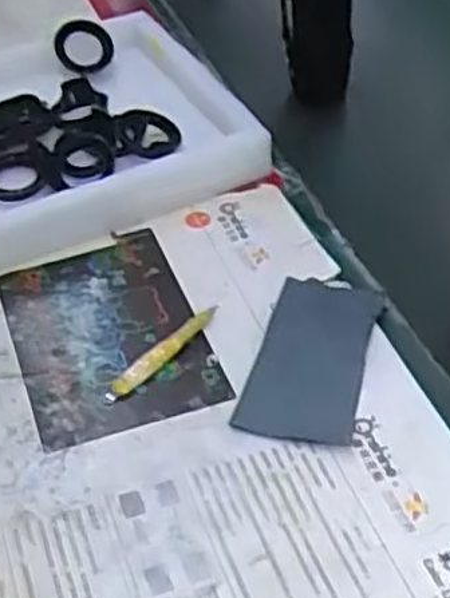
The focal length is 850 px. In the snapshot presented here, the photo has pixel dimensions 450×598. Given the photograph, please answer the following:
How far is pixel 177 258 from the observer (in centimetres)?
74.2

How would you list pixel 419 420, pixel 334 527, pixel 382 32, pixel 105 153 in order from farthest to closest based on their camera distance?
pixel 382 32, pixel 105 153, pixel 419 420, pixel 334 527

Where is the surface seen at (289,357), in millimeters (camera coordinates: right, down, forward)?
(49, 45, 647)

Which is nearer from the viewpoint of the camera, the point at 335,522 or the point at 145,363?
the point at 335,522

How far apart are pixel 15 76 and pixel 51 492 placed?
0.527 metres

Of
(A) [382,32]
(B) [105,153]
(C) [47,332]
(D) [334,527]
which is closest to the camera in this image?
(D) [334,527]

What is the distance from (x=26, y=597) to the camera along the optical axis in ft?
1.672

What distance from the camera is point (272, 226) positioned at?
0.755 m

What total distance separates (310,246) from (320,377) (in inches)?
5.83

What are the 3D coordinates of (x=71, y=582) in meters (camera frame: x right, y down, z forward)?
(-0.096, 0.178, 0.514)

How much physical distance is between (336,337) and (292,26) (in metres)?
0.399

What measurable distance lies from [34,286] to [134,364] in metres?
0.134

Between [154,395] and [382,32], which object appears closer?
[154,395]

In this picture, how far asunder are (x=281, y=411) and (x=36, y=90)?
0.487 metres

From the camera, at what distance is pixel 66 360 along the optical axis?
2.160 feet

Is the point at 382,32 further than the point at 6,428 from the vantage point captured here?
Yes

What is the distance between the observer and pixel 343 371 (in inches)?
24.70

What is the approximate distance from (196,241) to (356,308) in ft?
0.543

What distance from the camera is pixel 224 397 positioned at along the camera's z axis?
2.047 ft

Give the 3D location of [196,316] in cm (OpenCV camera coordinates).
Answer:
(-2.3, 1.4, 67.4)

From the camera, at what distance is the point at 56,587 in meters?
0.513

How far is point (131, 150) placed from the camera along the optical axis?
801 millimetres

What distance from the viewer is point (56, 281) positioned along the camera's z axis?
2.365 ft
